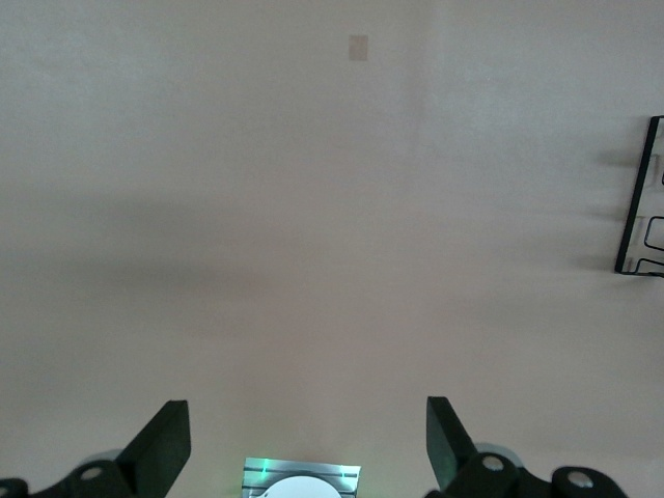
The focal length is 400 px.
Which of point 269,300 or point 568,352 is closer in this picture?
point 269,300

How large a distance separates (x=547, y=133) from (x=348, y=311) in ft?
1.231

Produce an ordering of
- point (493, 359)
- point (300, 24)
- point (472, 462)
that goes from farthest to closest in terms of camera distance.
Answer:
point (493, 359) > point (300, 24) > point (472, 462)

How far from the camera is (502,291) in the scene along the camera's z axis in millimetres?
606

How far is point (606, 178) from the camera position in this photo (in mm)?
567

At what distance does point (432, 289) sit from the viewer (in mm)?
601

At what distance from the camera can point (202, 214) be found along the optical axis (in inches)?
21.95

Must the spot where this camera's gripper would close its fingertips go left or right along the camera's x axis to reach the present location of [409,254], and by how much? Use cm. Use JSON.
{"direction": "right", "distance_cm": 11.8}

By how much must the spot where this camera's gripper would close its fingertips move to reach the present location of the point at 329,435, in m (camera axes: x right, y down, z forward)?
(0.001, 0.238, 0.498)

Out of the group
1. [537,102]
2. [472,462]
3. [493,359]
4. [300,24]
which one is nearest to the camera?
[472,462]

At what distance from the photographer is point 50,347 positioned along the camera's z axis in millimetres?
600

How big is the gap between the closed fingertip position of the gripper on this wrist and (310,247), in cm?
41.9

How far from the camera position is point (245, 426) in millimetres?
651

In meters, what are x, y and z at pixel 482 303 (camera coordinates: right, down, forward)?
(0.225, 0.076, 0.610)

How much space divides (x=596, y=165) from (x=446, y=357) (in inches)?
13.90

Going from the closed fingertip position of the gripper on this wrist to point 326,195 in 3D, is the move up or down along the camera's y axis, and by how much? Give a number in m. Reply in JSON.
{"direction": "up", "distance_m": 0.142}

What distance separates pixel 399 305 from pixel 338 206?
0.577 ft

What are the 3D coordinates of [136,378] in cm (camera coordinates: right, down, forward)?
(-30.9, 19.4, 62.0)

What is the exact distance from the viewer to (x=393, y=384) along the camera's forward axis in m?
0.641

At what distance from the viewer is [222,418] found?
64.5 centimetres

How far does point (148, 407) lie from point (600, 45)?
2.729 feet

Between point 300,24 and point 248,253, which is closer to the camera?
point 300,24

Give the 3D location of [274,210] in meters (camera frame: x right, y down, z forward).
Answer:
(-0.085, -0.060, 0.560)

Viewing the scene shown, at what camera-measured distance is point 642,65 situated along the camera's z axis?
530mm

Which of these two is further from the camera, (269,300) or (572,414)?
(572,414)

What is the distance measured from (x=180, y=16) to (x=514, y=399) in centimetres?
74.1

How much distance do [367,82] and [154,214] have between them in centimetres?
34.0
